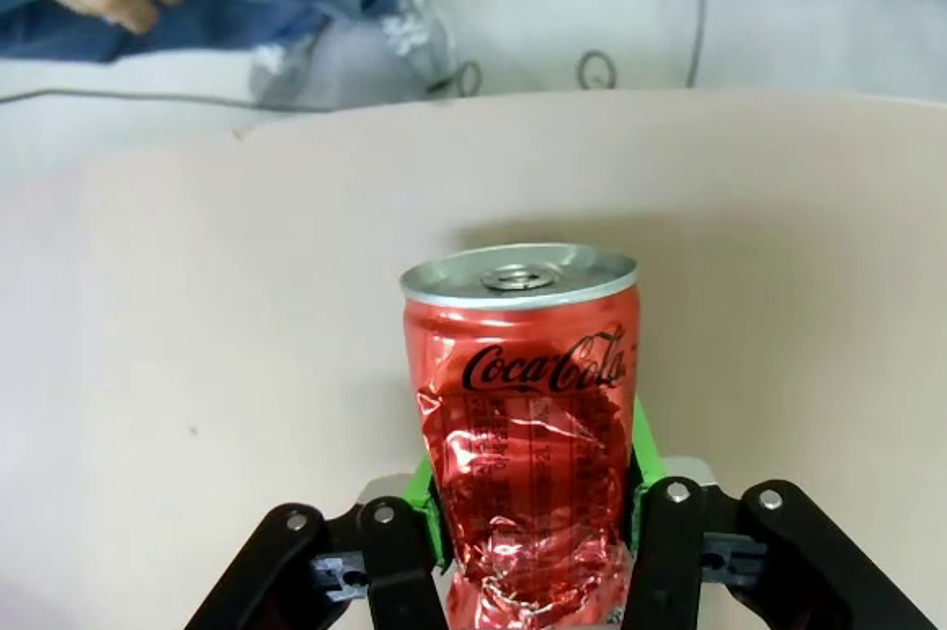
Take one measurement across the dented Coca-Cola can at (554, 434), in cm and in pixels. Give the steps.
Real size ~ 4.2 cm
Endpoints: (425, 443), (632, 430)
Apparent size = sqrt((632 - 425)**2 + (443 - 430)**2) = 207 px
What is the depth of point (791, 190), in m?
0.138
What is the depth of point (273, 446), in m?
0.172
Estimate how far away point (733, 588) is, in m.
0.104
